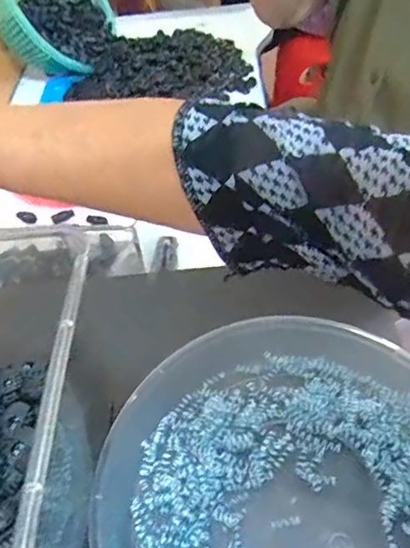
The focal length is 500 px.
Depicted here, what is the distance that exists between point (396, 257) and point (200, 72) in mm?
772

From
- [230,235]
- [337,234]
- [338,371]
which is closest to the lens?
[337,234]

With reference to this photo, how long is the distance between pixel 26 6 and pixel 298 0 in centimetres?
47.6

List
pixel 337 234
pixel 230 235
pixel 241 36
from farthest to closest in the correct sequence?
1. pixel 241 36
2. pixel 230 235
3. pixel 337 234

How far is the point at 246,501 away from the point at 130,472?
0.258ft

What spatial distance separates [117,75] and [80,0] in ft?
0.626

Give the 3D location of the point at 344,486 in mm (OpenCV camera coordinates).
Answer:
(89, 135, 316)

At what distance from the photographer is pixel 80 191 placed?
25.7cm

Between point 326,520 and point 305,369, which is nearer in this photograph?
point 326,520

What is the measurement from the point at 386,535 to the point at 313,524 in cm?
4.3

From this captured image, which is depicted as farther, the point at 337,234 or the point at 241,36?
the point at 241,36

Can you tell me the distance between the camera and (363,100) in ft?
2.500

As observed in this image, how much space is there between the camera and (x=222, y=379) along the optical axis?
0.375m

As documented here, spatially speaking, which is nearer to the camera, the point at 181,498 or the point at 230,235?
the point at 230,235

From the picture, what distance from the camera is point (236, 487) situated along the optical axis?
12.60 inches

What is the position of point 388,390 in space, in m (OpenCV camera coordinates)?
(0.129, 0.082, 0.349)

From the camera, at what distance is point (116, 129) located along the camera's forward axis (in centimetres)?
23.8

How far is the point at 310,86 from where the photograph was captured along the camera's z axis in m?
1.333

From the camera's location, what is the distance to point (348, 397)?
1.149 feet

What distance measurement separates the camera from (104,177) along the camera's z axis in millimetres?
247

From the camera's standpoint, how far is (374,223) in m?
0.199

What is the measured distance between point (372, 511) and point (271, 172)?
0.222 m

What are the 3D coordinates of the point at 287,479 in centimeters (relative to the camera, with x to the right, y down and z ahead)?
(5.4, 13.3, 32.3)
